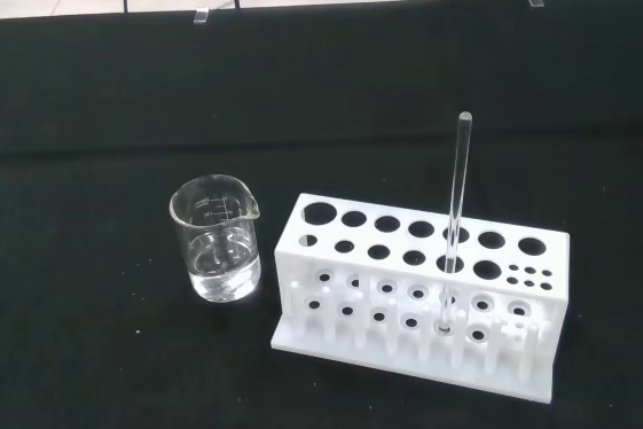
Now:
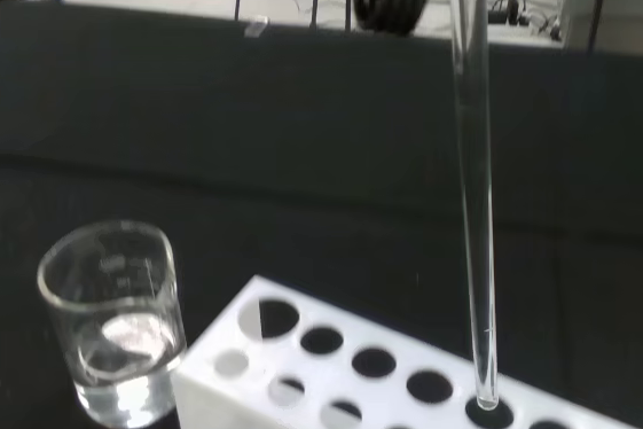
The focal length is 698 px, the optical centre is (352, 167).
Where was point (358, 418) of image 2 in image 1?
[387, 251]
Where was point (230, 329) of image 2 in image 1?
[300, 222]
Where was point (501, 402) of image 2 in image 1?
[461, 228]
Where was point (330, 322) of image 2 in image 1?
[355, 209]
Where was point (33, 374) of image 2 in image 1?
[157, 285]
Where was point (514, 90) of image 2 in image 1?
[416, 38]
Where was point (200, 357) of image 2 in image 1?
[287, 240]
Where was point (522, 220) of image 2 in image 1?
[442, 132]
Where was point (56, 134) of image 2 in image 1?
[85, 128]
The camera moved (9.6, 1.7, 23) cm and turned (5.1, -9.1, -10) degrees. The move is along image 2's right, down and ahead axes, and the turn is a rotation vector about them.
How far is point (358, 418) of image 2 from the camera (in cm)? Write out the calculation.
In image 1: (387, 251)
Lens distortion: small
With the camera's turn undone = (387, 251) rotated by (-5.1, 9.1, 10) degrees = (480, 332)
Shift in x = 480 - 358 = 122 px
Pixels from centre = 480 - 352 = 128 px
Depth = (focal length * move right - pixels from centre * move ahead) / shift = (698 * 9.6 - 128 * 23) / 122 = (6700.8 - 2944) / 122 = 3756.8 / 122 = 30.8 cm
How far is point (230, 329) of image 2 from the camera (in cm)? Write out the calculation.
In image 1: (300, 222)
Lens distortion: small
With the camera's turn undone = (300, 222) rotated by (-5.1, 9.1, 10) degrees = (396, 285)
Shift in x = 396 - 230 = 166 px
Pixels from centre = 396 - 352 = 44 px
Depth = (focal length * move right - pixels from centre * move ahead) / shift = (698 * 9.6 - 44 * 23) / 166 = (6700.8 - 1012) / 166 = 5688.8 / 166 = 34.3 cm
